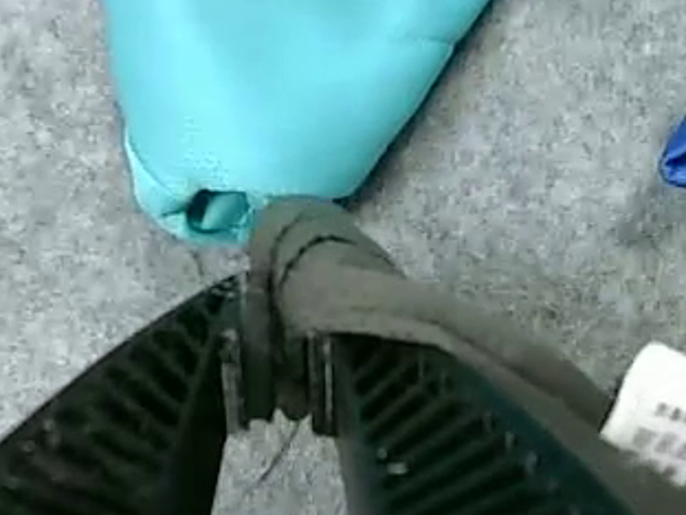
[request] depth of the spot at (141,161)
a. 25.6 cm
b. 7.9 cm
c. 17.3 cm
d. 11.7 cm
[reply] c. 17.3 cm
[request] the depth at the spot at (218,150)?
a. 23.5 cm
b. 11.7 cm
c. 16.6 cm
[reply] c. 16.6 cm
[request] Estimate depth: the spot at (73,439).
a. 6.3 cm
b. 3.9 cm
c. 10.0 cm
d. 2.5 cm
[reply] c. 10.0 cm
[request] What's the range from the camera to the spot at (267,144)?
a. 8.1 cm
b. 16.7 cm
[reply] b. 16.7 cm
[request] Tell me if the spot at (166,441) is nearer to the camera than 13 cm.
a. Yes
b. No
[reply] a. Yes
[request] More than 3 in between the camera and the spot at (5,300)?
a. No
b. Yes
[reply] b. Yes
